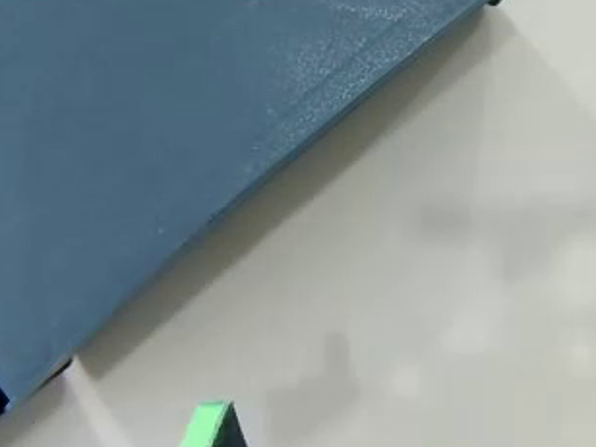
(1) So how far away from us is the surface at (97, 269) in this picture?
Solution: Around 21.4 cm
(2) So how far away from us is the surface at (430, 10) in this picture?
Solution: Around 18.4 cm
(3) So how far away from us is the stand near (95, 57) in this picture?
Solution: Around 20.6 cm
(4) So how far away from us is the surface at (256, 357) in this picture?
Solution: Around 26.2 cm
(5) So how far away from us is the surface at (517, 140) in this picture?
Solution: Around 23.5 cm
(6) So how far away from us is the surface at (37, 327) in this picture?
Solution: Around 22.1 cm
